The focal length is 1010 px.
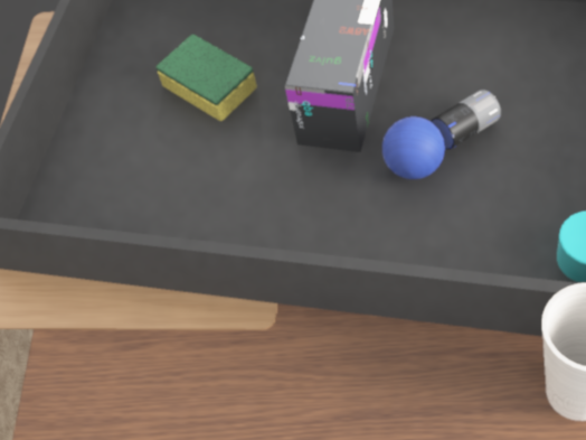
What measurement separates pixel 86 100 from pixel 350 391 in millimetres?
430

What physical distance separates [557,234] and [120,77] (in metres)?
0.479

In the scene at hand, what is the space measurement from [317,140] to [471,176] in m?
0.150

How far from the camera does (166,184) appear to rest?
0.975 metres

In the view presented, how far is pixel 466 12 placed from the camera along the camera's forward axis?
3.437 ft

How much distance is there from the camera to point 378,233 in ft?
2.988

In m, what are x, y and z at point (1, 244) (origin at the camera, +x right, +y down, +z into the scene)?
(-0.259, 0.022, 0.906)

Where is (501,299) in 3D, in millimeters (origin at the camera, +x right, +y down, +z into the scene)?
(166, 63, 799)

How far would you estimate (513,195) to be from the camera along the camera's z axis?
2.998 ft

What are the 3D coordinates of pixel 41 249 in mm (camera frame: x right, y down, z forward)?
(-221, 26, 896)

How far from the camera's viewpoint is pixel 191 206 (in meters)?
0.955

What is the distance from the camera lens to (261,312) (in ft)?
2.903

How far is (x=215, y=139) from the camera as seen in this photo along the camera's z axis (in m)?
0.997

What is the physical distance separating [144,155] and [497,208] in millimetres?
347

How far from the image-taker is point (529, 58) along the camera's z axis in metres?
1.002

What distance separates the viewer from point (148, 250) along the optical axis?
856mm
